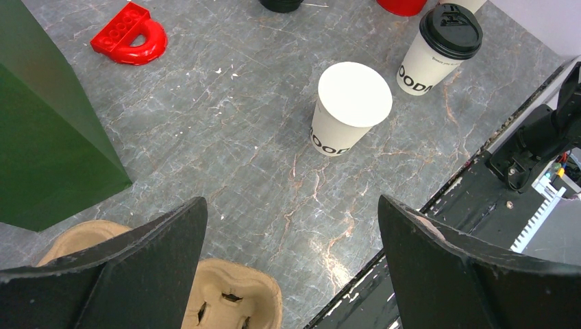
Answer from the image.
(1) The brown moulded-pulp cup carrier @ [239, 301] — depth? No need to be exact. Use a full sentence.
Solution: Relative to the camera, the brown moulded-pulp cup carrier @ [239, 301] sits at a depth of 12 inches.
(2) The point at [257, 260]: more than 7 inches from the lens or not? True or false?
Solution: True
(3) distance from camera to the point at [563, 25]? No need to be exact. Use a full sentence.
Solution: Seen from the camera, the point at [563, 25] lies at a depth of 24 inches.
